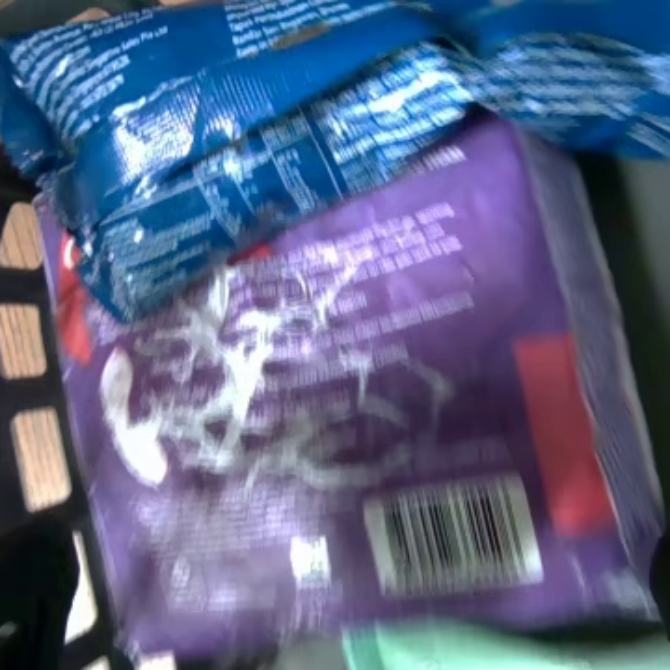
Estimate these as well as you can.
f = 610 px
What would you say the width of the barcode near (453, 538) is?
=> 2.1cm
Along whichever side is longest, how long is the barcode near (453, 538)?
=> 3.2cm
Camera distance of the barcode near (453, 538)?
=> 11.7cm
